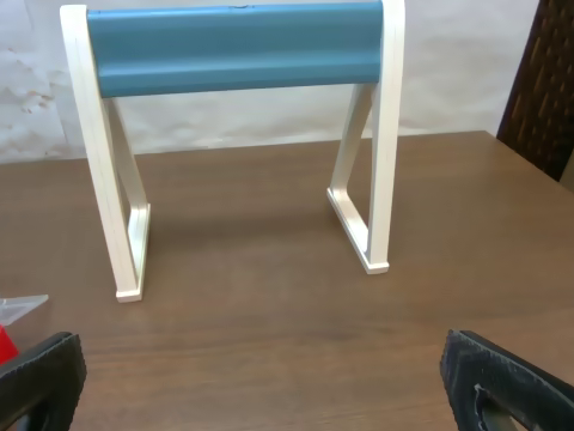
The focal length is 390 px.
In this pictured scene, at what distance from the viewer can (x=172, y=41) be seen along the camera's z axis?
0.335 metres

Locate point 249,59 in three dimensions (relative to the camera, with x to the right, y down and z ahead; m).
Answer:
(-0.035, -0.142, 0.354)

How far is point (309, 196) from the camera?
594 millimetres

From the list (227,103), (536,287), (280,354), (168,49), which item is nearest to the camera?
(168,49)

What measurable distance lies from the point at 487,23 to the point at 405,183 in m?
0.321

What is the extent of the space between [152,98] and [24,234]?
28.7 cm

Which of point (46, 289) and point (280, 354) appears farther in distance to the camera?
point (46, 289)

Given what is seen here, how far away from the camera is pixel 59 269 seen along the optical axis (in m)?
0.454

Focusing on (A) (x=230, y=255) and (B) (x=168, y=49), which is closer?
(B) (x=168, y=49)

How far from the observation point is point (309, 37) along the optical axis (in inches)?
14.06

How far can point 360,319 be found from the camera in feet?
1.364

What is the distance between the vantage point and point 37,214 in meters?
0.535

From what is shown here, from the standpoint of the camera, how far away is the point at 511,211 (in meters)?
0.578

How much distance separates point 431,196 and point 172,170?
1.345ft

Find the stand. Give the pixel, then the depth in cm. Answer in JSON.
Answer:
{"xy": [236, 48], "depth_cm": 34.9}

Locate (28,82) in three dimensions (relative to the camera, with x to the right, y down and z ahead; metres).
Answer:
(-0.402, -0.207, 0.581)

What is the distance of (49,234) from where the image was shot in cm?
50.4

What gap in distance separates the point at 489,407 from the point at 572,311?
0.437 meters
